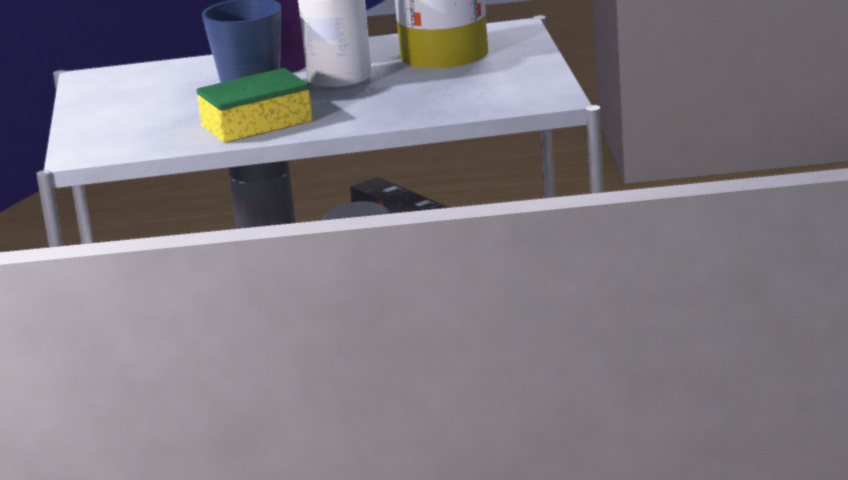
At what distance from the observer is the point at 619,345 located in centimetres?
135.8

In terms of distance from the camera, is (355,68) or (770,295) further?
(355,68)

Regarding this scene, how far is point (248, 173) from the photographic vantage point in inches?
79.80

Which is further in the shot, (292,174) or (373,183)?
(292,174)

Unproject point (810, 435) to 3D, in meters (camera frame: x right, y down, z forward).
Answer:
(0.269, 0.136, 1.395)

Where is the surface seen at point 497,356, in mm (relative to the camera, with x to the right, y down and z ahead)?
(50, 79, 1355)

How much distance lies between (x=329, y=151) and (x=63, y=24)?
3613 mm

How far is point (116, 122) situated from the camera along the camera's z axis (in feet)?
6.18

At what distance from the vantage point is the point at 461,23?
6.361ft

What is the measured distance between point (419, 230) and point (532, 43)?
720 millimetres

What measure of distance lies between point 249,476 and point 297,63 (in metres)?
0.69

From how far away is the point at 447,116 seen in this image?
1.83m

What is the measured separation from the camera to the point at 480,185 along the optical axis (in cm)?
506.8

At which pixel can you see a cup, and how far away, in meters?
(244, 37), 1.858 meters

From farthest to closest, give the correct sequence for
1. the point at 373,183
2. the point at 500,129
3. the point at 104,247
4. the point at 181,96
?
the point at 373,183, the point at 181,96, the point at 500,129, the point at 104,247

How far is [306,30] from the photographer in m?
1.90

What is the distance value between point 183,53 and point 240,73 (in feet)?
12.83

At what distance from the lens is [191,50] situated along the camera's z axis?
5.76 metres
